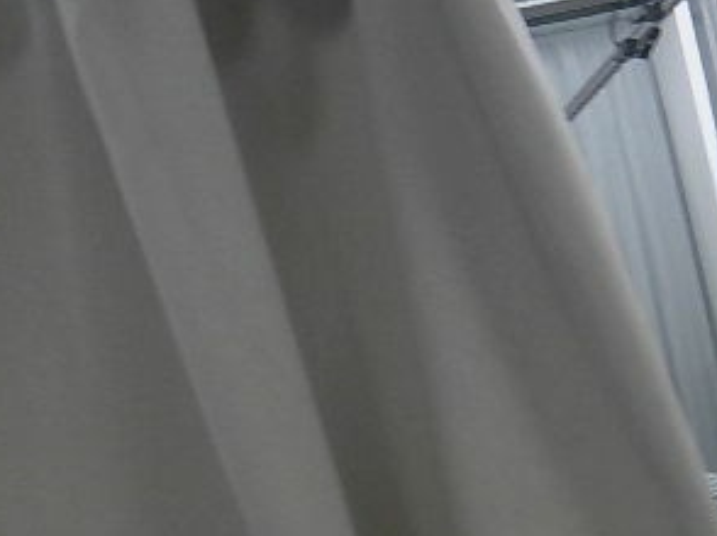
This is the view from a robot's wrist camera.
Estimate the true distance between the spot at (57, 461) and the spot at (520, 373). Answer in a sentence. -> The spot at (520, 373) lies at a distance from the spot at (57, 461) of about 0.206m.
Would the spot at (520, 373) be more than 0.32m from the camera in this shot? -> yes
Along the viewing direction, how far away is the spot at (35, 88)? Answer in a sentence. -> The spot at (35, 88) sits 0.518m from the camera.
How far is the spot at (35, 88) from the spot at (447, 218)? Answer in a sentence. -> Measured point to point, the spot at (35, 88) and the spot at (447, 218) are 0.192m apart.
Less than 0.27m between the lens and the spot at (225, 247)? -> no
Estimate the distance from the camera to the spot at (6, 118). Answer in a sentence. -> The range from the camera to the spot at (6, 118) is 0.517m.
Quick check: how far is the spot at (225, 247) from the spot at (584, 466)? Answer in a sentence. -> A string stretched from the spot at (225, 247) to the spot at (584, 466) would measure 0.178m.
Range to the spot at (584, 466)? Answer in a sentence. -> The distance from the camera to the spot at (584, 466) is 0.469m.
